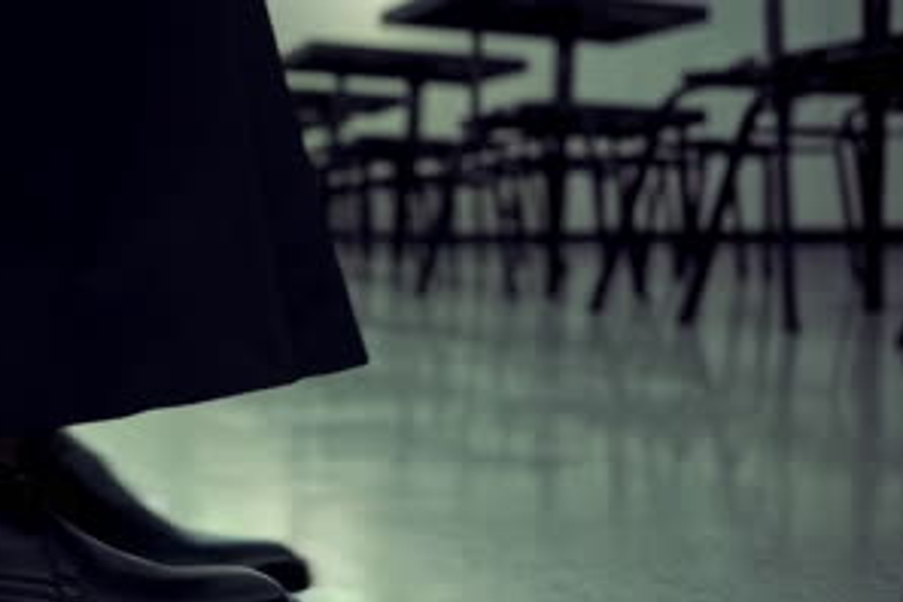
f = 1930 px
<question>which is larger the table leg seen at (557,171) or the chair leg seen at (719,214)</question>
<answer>the table leg</answer>
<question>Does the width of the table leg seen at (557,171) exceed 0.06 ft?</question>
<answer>yes</answer>
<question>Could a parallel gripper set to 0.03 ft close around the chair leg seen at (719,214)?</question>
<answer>no</answer>
